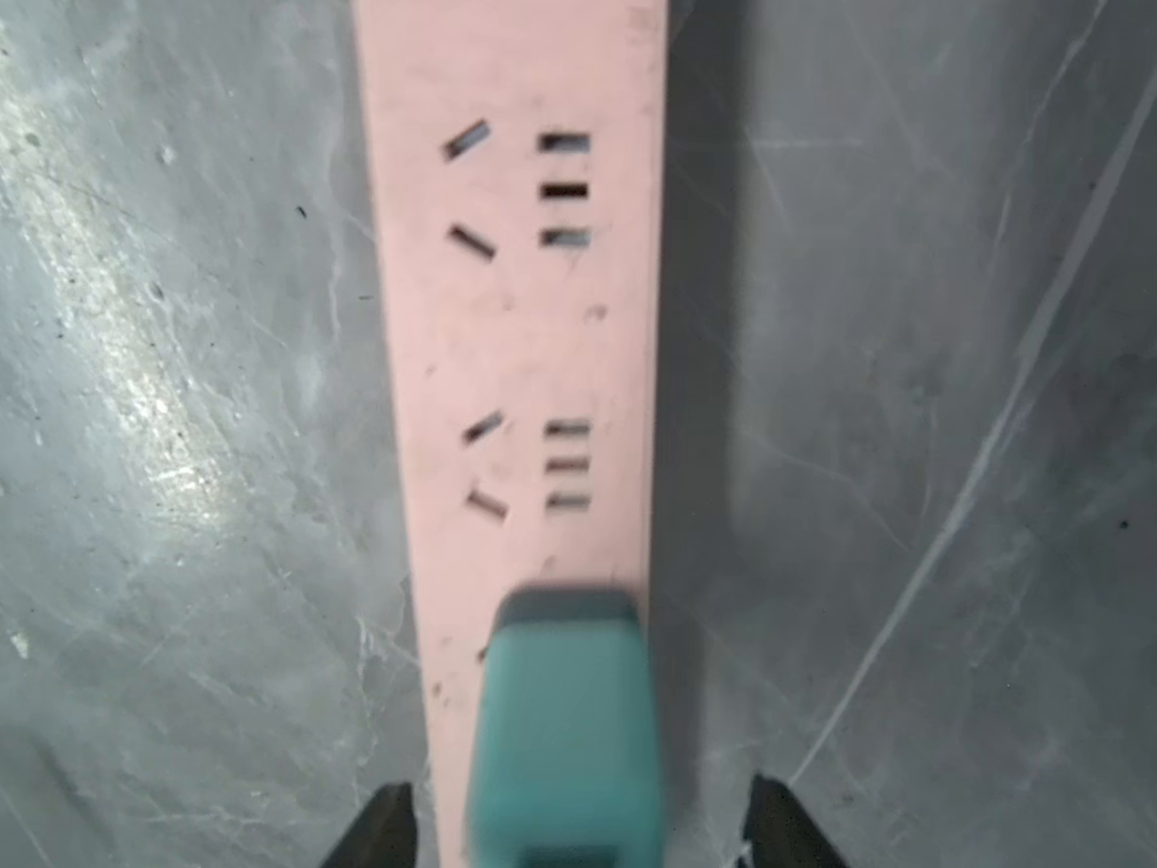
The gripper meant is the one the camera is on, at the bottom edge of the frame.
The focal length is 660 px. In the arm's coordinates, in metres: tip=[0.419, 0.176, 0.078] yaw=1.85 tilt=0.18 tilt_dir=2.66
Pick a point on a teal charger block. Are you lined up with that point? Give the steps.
Teal charger block: pixel (562, 790)
Where the gripper would land: (564, 821)
Error right in the image ≈ -0.001 m
Error up in the image ≈ 0.005 m
Image right, in the arm's axes = (cos(yaw), sin(yaw)) = (cos(1.85), sin(1.85)) = (-0.276, 0.961)
Image up, in the arm's axes = (-sin(yaw), cos(yaw)) = (-0.961, -0.276)
Move = error right × image right + error up × image up = -0.001 × (-0.276, 0.961) + 0.005 × (-0.961, -0.276) = (-0.005, -0.002) m
New position = tip + move = (0.419, 0.176) + (-0.005, -0.002) = (0.414, 0.174) m
Distance to move = √((-0.005)² + (-0.002)²) = 0.005 m
Lined up (within 0.02 m)? 0.005 < 0.02, so yes
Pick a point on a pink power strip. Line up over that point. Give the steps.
Pink power strip: pixel (508, 226)
Where the gripper would land: (564, 821)
Error right in the image ≈ -0.005 m
Error up in the image ≈ 0.075 m
Image right, in the arm's axes = (cos(yaw), sin(yaw)) = (cos(1.85), sin(1.85)) = (-0.276, 0.961)
Image up, in the arm's axes = (-sin(yaw), cos(yaw)) = (-0.961, -0.276)
Move = error right × image right + error up × image up = -0.005 × (-0.276, 0.961) + 0.075 × (-0.961, -0.276) = (-0.071, -0.026) m
New position = tip + move = (0.419, 0.176) + (-0.071, -0.026) = (0.348, 0.150) m
Distance to move = √((-0.071)² + (-0.026)²) = 0.076 m
Already lined up (within 0.02 m)? 0.076 ≥ 0.02, so no
